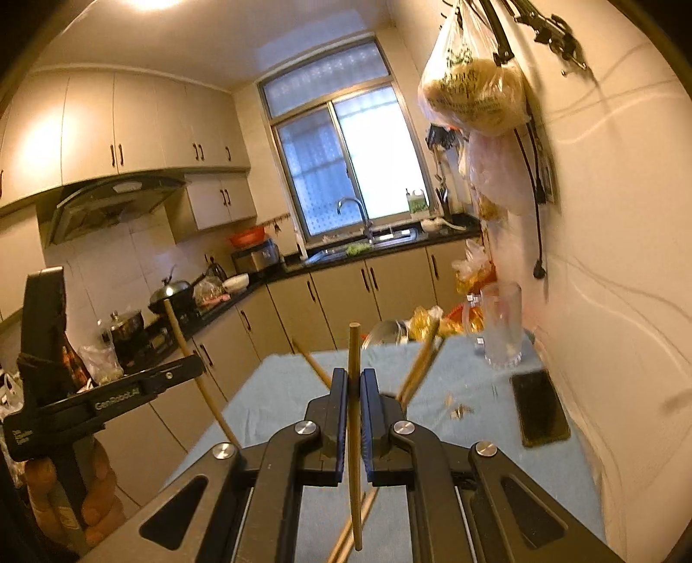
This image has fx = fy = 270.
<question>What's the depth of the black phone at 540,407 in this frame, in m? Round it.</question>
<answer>approx. 0.3 m</answer>
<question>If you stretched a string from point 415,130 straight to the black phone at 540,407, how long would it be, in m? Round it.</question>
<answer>approx. 2.0 m</answer>
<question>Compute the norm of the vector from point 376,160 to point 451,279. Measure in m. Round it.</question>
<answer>approx. 1.1 m</answer>
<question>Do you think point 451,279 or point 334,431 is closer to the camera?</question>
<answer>point 334,431</answer>
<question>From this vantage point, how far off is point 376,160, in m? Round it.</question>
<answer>approx. 1.9 m</answer>
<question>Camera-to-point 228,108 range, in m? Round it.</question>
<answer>approx. 1.7 m</answer>
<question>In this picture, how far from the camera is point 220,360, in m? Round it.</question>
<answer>approx. 1.3 m</answer>
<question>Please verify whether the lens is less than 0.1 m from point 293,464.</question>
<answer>yep</answer>
